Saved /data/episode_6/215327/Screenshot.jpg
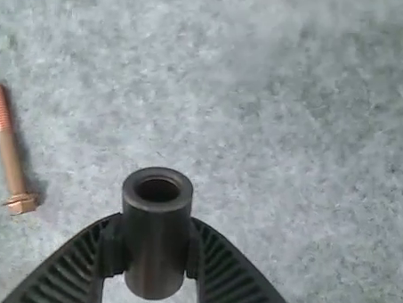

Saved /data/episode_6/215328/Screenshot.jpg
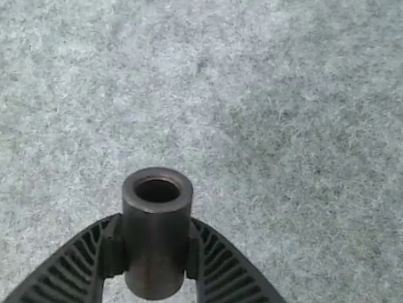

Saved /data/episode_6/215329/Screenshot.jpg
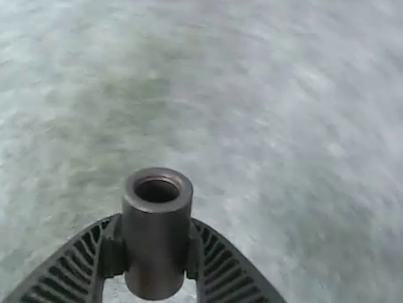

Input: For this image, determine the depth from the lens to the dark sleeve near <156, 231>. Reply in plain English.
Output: I'd estimate 11.0 cm.
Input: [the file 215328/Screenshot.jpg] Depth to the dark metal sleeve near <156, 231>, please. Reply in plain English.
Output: Roughly 11.0 cm.
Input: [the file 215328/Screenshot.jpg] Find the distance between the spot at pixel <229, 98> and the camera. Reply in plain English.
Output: 21.5 cm.
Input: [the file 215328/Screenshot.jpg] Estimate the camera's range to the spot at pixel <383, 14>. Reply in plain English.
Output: That's 21.1 cm.
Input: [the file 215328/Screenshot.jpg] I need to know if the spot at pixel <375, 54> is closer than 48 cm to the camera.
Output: yes
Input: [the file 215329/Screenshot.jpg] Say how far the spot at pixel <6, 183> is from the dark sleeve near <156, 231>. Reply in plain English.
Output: Around 18.5 cm, point to point.
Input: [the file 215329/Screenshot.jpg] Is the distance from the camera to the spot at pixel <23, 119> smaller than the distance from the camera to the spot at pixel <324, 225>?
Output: no
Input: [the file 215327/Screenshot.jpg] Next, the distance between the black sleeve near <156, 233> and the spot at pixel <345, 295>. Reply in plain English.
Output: They're about 14.5 cm apart.
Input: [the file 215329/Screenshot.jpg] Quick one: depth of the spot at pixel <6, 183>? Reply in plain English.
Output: About 25.5 cm.
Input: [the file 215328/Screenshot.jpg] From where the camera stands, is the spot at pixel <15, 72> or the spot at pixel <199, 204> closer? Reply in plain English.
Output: The spot at pixel <199, 204> is closer to the camera.
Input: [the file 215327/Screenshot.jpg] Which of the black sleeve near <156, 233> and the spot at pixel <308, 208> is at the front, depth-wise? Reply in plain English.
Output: It looks like the black sleeve near <156, 233> is nearer.
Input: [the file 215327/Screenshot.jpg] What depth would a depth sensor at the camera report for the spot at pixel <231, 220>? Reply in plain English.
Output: Roughly 21.8 cm.
